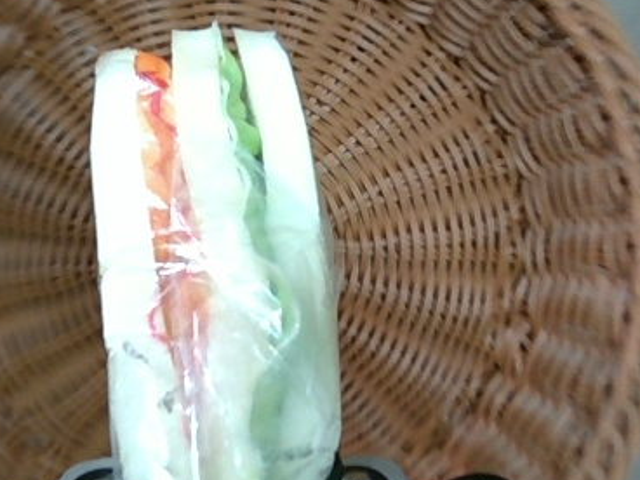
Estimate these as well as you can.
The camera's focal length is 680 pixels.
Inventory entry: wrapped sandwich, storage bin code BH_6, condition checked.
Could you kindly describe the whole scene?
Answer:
A sandwich in clear plastic wrapping occupies the left part of the view, with orange-red and green fillings between its slices of white bread. Behind it is a brown wicker basket with a woven pattern that radiates outwards. Dark and grey parts, apparently belonging to the gripper, are partly visible along the bottom edge.
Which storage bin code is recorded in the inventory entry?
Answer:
BH_6
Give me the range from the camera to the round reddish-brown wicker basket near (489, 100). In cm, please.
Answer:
25
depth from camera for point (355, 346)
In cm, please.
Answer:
27
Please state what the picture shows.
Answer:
The picture shows a sandwich with three slices of white bread, wrapped in clear plastic, above a woven brown basket.
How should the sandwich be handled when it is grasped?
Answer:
Gently, to avoid crushing it.
